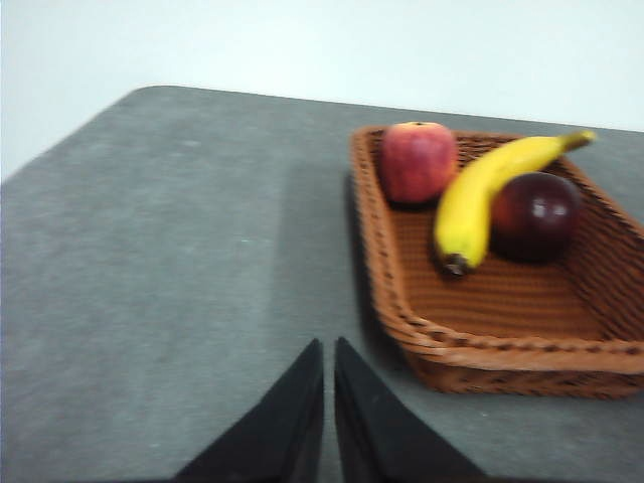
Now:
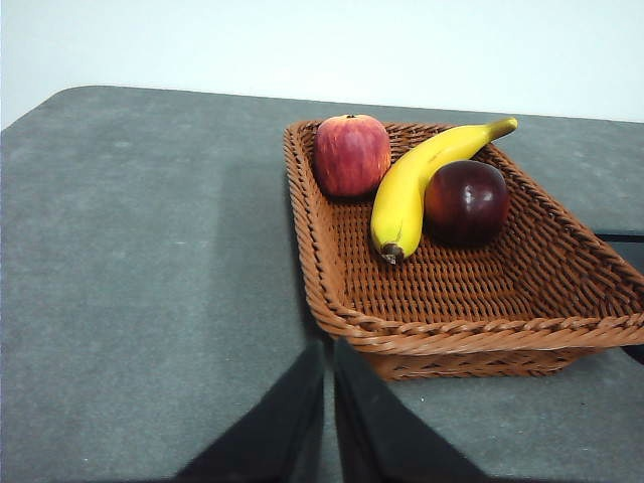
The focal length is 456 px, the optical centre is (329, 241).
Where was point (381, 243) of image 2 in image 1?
[445, 252]
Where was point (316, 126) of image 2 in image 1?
[382, 132]
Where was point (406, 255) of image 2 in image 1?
[471, 266]
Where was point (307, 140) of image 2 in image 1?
[372, 145]
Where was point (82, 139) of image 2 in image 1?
[154, 137]
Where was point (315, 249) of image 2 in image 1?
[383, 254]
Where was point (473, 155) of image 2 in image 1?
[544, 167]
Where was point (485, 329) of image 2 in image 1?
[559, 348]
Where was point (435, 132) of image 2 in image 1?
[504, 142]
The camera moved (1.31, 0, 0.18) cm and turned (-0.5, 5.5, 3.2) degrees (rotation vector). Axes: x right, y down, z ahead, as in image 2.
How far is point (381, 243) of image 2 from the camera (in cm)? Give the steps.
Same point in image 1: (445, 252)
Lens distortion: small
Without the rotation = (445, 252) rotated by (0.5, -5.5, -3.2) degrees = (400, 243)
Disparity in x = 400 − 381 = 19 px
Pixels from centre = 400 − 329 = 71 px
Depth = (focal length × move right − pixels from centre × move ahead) / disparity = (456 × 1.31 − 71 × 0.18) / 19 = (597.36 − 12.78) / 19 = 584.58 / 19 = 30.8 cm
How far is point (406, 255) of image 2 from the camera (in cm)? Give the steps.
Same point in image 1: (471, 266)
Lens distortion: small
Without the rotation = (471, 266) rotated by (0.5, -5.5, -3.2) degrees = (425, 255)
Disparity in x = 425 − 406 = 19 px
Pixels from centre = 425 − 329 = 96 px
Depth = (focal length × move right − pixels from centre × move ahead) / disparity = (456 × 1.31 − 96 × 0.18) / 19 = (597.36 − 17.28) / 19 = 580.08 / 19 = 30.5 cm
